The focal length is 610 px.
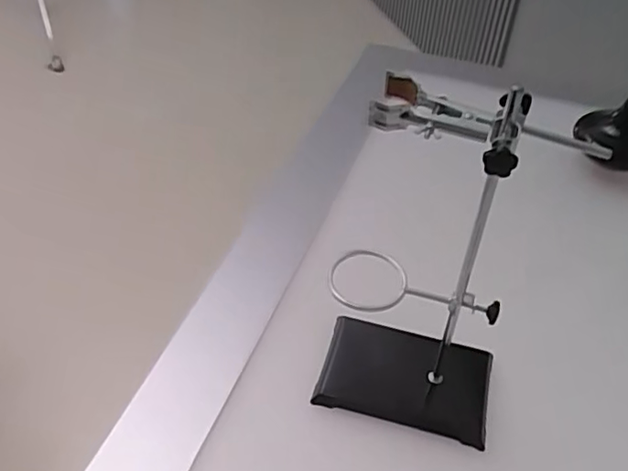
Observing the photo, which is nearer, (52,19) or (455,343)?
(455,343)

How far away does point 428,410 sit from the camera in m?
0.701

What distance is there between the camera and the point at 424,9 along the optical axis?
132.1 centimetres

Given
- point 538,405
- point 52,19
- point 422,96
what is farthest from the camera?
point 52,19

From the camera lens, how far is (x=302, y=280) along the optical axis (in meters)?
0.804

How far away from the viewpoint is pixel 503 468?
65.7 cm

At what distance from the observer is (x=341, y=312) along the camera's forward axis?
0.757m

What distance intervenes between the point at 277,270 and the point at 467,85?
669 millimetres

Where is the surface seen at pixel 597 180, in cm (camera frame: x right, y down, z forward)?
(42.4, -8.1, 91.1)

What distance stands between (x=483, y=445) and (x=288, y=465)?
0.213m

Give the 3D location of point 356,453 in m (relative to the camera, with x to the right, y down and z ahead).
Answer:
(0.046, 0.237, 0.664)

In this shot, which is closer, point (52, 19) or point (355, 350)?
point (355, 350)

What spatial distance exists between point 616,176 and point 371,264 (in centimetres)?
50.4

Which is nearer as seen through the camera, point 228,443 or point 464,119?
point 464,119

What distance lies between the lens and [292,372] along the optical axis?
714mm

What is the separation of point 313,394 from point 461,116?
38.0 cm

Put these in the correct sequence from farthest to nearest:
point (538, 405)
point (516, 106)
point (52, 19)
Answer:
point (52, 19), point (538, 405), point (516, 106)

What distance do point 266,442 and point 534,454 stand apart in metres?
0.304

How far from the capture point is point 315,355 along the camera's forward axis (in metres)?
0.723

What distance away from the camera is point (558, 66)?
51.53 inches

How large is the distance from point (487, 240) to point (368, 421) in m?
0.279

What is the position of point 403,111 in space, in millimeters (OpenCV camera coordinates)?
(68, -95, 467)

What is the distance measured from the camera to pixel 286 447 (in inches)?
26.30
